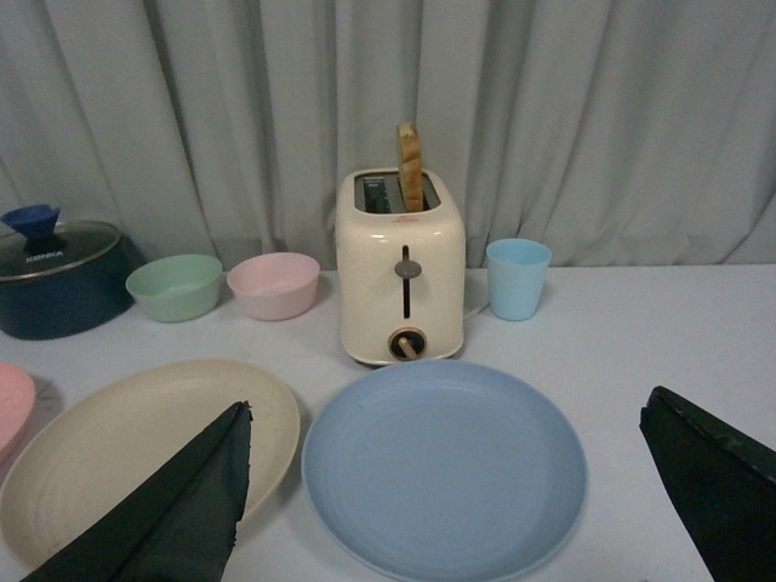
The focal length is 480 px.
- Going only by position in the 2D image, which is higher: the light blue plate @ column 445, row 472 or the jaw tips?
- The jaw tips.
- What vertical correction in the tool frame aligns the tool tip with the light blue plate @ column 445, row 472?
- Down: 25.5 centimetres.
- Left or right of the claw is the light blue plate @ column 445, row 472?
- Right.
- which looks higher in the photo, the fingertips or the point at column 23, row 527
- The fingertips.
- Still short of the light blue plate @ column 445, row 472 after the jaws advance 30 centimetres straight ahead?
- No.
